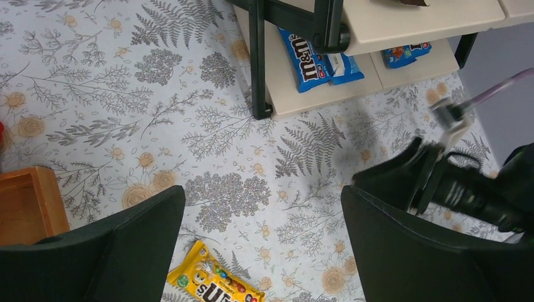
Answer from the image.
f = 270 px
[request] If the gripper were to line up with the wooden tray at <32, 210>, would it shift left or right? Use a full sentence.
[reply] From the hand's current position, the wooden tray at <32, 210> is to the left.
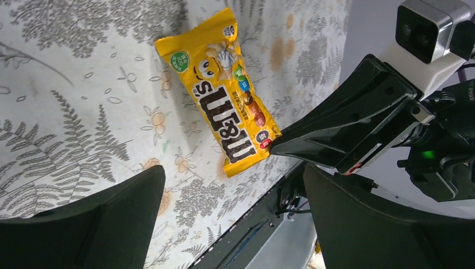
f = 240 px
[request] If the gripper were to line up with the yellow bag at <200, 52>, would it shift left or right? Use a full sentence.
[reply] From the hand's current position, the yellow bag at <200, 52> is to the left.
